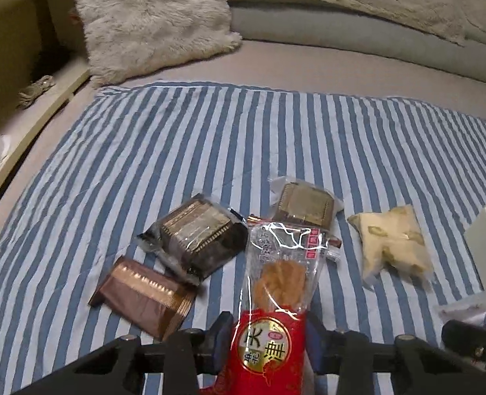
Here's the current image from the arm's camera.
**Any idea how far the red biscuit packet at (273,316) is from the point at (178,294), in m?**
About 0.126 metres, straight-line.

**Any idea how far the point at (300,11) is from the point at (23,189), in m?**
About 0.737 metres, straight-line.

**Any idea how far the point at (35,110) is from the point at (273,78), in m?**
About 0.486 metres, straight-line.

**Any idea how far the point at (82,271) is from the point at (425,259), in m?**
About 0.322 metres, straight-line.

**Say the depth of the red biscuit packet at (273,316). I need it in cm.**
13.0 centimetres or so.

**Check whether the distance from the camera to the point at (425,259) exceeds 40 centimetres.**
no

